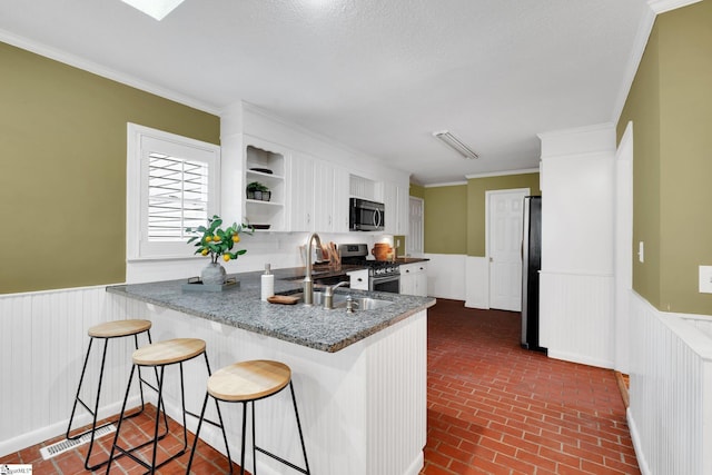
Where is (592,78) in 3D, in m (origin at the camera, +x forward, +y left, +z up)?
(2.49, -1.77, 1.19)

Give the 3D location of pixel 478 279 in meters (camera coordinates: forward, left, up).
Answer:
(6.25, -2.31, -0.79)

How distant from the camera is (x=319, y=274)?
11.6 feet

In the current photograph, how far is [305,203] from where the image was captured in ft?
12.5

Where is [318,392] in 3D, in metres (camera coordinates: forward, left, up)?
(1.56, 0.17, -0.72)

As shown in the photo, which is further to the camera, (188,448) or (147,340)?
(147,340)

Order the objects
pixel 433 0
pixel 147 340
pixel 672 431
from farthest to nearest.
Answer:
pixel 147 340
pixel 433 0
pixel 672 431

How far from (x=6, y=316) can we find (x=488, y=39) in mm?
3389

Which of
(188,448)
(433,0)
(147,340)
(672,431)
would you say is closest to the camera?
(672,431)

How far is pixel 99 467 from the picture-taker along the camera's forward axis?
1908mm

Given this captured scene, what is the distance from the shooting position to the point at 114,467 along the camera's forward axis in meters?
1.92

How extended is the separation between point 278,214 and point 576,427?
3.13 metres

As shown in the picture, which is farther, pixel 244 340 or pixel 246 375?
pixel 244 340

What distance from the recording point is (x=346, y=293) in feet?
7.63

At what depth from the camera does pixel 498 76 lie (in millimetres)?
2455

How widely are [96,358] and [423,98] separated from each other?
326 centimetres

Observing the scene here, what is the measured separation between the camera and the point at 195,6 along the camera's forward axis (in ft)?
5.74

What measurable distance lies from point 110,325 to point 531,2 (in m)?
3.13

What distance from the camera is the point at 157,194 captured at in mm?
2709

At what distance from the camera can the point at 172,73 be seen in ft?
8.17

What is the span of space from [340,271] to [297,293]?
1.36m

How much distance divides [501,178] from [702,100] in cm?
453
